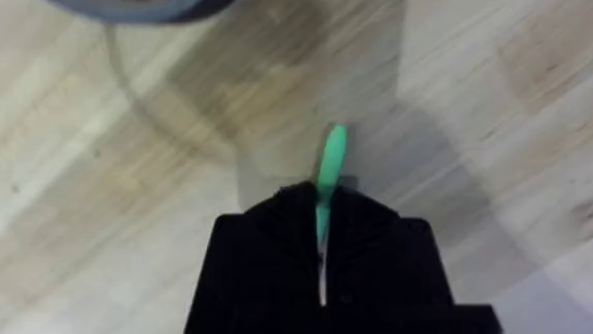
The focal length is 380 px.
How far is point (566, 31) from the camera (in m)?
0.180
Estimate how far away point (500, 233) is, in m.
0.222
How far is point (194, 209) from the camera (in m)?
0.215
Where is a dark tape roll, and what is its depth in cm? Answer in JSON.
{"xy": [160, 8], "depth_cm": 13.2}
